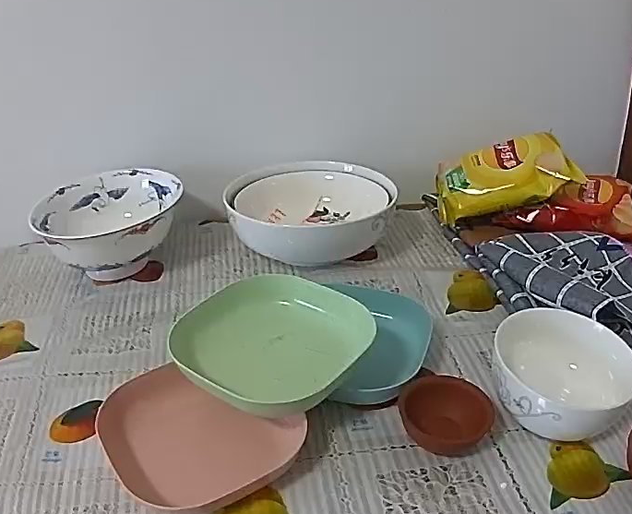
<question>Using depth, how far is the spot at pixel (399, 485) from the spot at pixel (475, 284)? Use centimetres. Reply in plain English.</question>
<answer>Roughly 27.7 centimeters in a straight line.</answer>
<question>Using depth, how far is the spot at pixel (121, 319) from the spot at pixel (506, 78)? Use centimetres. Reply in plain English.</question>
<answer>Roughly 59.1 centimeters in a straight line.</answer>
<question>Using depth, how far is the spot at pixel (624, 105) from the spot at pixel (387, 70)? Use centimetres. Reply in plain English.</question>
<answer>Roughly 39.2 centimeters in a straight line.</answer>
<question>Is the gap between the camera and the spot at pixel (219, 1) smaller than 27 centimeters?</question>
<answer>no</answer>
